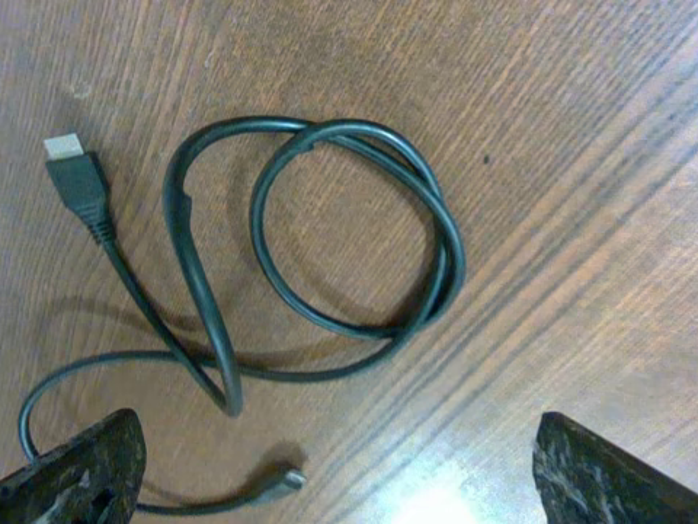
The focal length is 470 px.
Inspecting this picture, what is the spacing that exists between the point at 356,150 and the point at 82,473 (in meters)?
0.134

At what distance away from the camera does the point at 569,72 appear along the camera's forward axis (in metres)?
0.156

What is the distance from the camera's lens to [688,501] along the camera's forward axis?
61 millimetres

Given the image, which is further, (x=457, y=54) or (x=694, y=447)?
(x=694, y=447)

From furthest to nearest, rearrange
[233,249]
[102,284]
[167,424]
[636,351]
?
1. [167,424]
2. [102,284]
3. [233,249]
4. [636,351]

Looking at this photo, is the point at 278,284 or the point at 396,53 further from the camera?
the point at 278,284

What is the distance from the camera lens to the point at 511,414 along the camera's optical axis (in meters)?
0.207

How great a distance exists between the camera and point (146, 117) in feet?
0.666

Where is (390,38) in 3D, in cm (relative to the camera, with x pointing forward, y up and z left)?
(16.7, 7.9, -1.5)

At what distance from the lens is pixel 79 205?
0.698 feet

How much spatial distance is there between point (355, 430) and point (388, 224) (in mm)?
108

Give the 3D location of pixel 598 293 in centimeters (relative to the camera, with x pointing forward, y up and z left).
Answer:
(17.9, -1.2, -9.4)

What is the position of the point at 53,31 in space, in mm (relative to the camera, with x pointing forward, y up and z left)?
(200, 100, 128)

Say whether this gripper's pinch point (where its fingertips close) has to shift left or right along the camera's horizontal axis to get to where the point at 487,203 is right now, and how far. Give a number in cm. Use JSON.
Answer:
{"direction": "right", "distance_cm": 5.4}

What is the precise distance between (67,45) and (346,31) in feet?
0.413

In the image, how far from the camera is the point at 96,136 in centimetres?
21.3

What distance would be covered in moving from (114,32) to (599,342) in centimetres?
23.4

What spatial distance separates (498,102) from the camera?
16.5 cm

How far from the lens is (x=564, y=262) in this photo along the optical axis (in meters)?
0.178

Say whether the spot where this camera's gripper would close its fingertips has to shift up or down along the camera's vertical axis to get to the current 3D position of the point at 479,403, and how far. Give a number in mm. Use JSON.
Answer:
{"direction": "down", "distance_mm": 28}

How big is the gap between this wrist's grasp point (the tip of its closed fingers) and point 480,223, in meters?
0.113

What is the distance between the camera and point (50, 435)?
0.304m

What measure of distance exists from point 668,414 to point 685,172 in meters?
0.097

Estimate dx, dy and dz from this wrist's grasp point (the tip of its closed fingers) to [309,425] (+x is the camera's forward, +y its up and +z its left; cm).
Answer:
(14.6, -4.9, 1.9)

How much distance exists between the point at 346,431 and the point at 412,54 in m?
0.174

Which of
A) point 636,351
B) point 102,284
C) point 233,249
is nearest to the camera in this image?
point 636,351

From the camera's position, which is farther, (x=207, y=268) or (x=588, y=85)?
(x=207, y=268)
